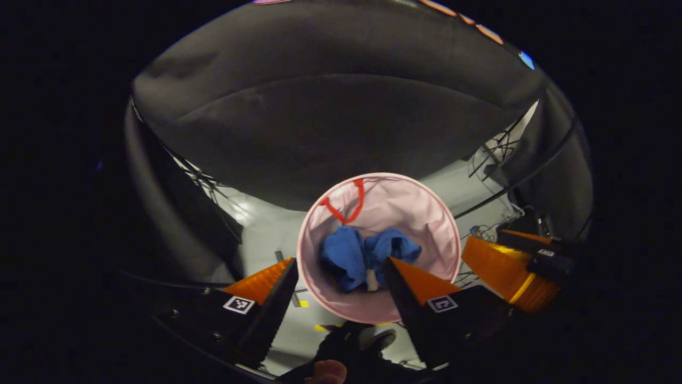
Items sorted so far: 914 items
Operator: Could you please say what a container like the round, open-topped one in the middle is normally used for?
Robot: Holding laundry or other items
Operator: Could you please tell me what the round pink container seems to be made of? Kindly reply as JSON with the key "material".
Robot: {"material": "fabric"}
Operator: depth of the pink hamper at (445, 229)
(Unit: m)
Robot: It's 0.356m away.
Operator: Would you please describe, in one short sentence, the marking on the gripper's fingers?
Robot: Each finger has a square black-and-white marker on it.
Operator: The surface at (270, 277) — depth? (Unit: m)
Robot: The depth is 0.106m.
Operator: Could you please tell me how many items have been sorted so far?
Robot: 914 items
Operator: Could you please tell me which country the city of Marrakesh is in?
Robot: Morocco
